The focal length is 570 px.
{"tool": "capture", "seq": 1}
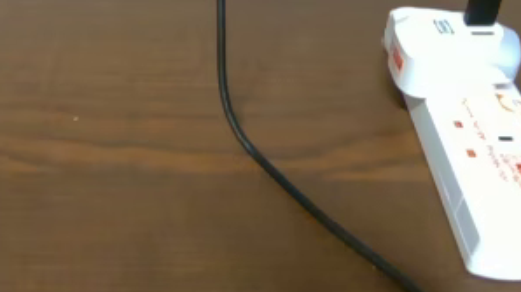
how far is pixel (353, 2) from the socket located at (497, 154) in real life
8.0 in
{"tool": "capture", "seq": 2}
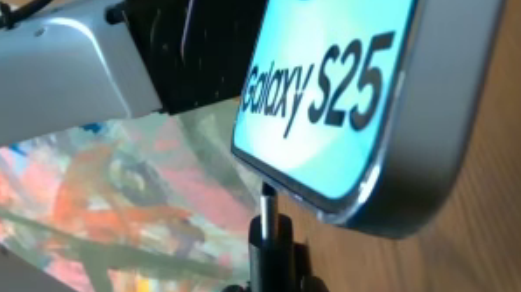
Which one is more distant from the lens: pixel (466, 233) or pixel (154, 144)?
Pixel (154, 144)
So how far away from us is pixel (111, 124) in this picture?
39.3 in
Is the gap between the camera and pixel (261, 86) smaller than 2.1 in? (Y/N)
N
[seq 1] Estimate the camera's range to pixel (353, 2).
17.1 in
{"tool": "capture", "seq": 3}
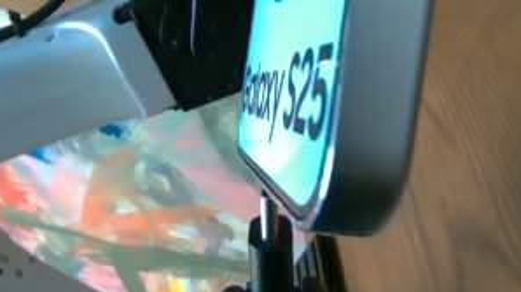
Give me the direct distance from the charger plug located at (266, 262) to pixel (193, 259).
44.9 in
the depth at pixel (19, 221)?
44.1 in
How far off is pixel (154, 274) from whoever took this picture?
48.1 in
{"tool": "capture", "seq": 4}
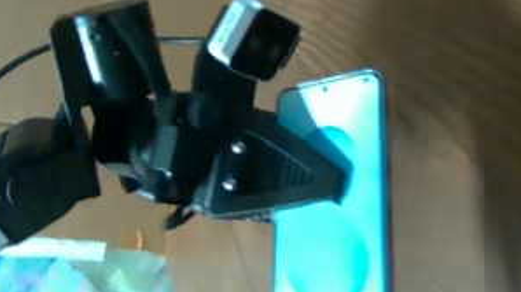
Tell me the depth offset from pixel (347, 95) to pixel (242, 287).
14.6 in
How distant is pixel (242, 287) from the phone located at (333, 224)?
15.6 in
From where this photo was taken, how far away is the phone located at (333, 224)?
10.9 in
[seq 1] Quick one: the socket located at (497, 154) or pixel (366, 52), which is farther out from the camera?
Pixel (366, 52)
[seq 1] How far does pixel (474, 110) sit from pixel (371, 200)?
2.9 in
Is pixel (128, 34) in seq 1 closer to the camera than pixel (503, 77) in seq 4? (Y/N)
N
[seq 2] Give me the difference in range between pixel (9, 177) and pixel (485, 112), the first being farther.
24.4 in
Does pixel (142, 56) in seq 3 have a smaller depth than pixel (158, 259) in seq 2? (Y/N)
Y
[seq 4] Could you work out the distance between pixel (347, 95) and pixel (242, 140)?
2.5 in
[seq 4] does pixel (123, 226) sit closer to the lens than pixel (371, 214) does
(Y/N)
N
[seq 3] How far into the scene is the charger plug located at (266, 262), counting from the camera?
3.6 in
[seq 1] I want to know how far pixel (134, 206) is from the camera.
11.0 in
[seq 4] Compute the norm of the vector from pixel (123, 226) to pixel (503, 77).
33.3 in
